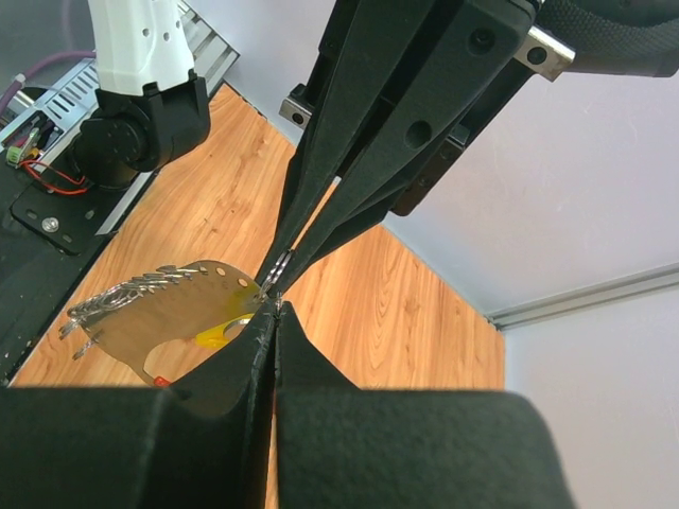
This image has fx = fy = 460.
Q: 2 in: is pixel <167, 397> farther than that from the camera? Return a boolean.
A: False
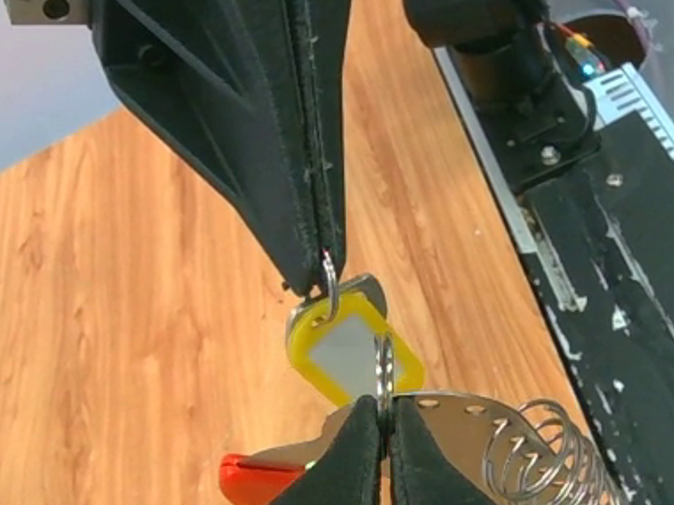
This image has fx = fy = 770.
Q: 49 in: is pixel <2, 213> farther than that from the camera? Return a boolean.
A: False
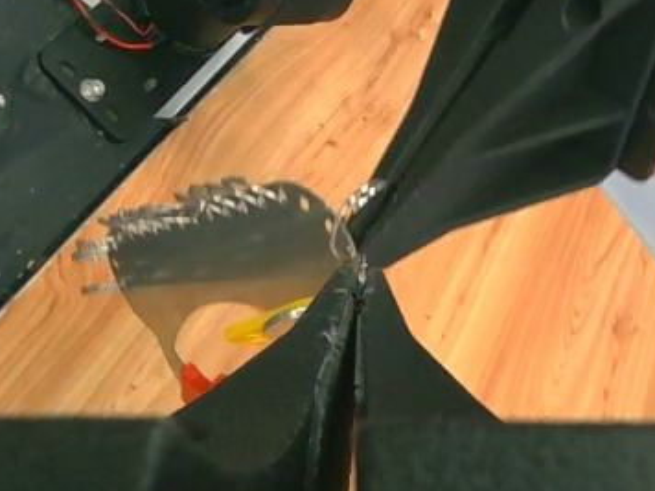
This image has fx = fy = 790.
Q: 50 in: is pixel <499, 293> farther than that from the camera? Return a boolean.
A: False
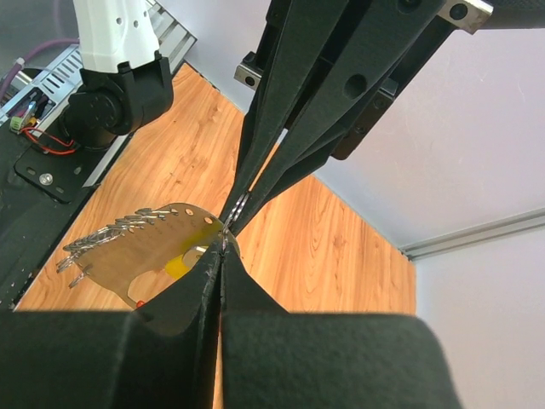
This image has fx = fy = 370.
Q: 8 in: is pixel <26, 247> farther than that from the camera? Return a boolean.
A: True
